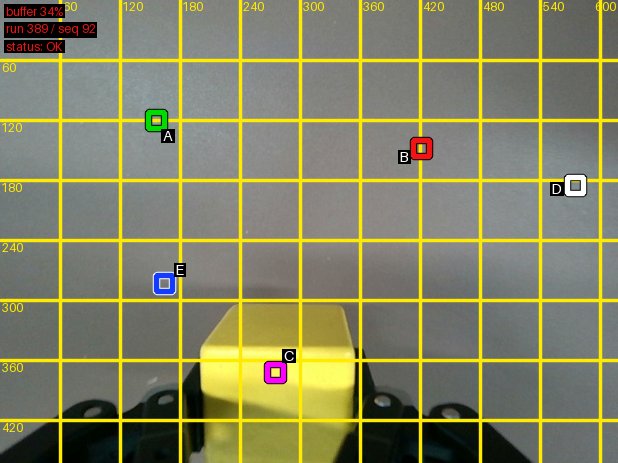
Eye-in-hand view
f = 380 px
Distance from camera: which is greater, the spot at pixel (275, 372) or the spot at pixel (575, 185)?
the spot at pixel (575, 185)
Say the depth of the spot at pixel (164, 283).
19.7 centimetres
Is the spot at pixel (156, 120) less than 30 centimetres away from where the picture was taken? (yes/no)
yes
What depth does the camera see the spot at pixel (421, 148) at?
19.1 centimetres
